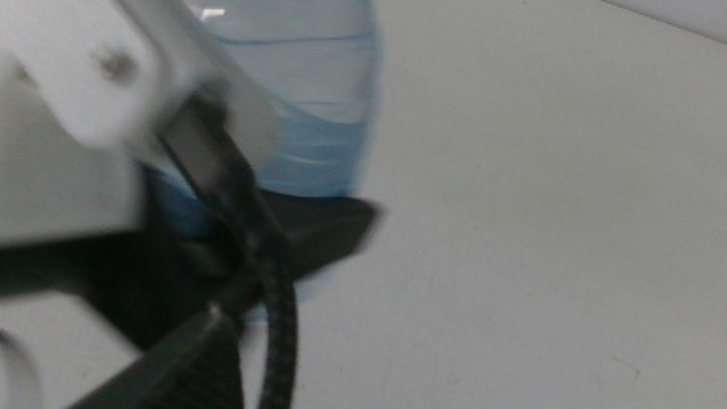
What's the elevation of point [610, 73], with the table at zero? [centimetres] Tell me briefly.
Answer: It's 0.0 cm up.
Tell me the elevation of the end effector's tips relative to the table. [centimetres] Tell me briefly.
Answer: The drop is 29.5 cm.
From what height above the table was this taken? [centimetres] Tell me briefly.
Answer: It's 41.3 cm up.
